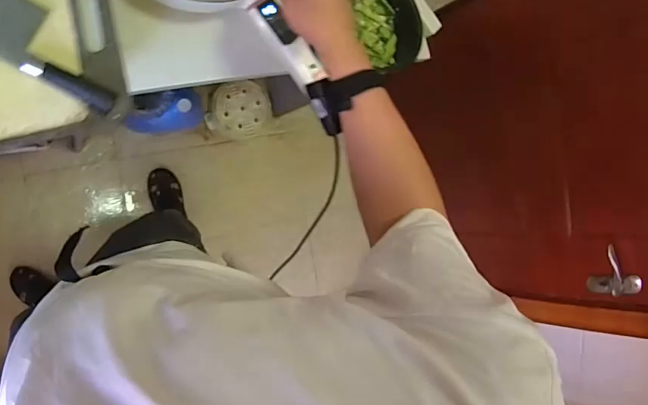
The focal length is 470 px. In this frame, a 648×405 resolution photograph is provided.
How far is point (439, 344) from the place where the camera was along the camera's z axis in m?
0.275

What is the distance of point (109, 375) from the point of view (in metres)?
0.288

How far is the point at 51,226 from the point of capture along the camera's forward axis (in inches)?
45.94

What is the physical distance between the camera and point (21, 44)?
429 millimetres

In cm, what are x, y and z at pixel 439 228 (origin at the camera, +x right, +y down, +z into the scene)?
(11.1, 2.6, 43.4)

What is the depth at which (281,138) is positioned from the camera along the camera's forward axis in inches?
58.64

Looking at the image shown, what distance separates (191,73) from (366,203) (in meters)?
0.431

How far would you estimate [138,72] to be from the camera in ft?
2.416

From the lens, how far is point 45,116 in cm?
44.1

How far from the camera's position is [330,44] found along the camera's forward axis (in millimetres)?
505

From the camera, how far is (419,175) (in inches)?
19.08

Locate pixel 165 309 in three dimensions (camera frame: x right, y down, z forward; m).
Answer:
(-0.119, 0.084, 0.338)

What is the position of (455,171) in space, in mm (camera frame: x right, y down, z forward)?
(351, -75, 1202)

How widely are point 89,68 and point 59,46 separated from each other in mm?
46
